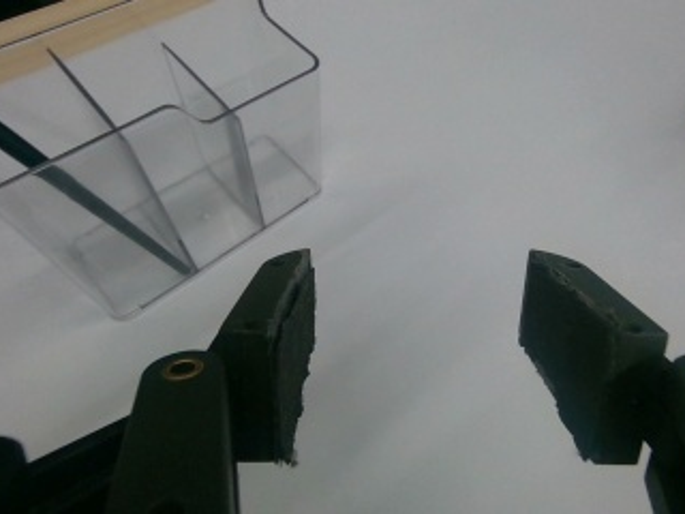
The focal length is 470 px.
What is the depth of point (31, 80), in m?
0.17
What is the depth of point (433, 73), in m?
0.32
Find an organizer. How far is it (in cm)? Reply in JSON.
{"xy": [170, 108], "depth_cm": 15.5}
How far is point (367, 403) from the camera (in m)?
0.21
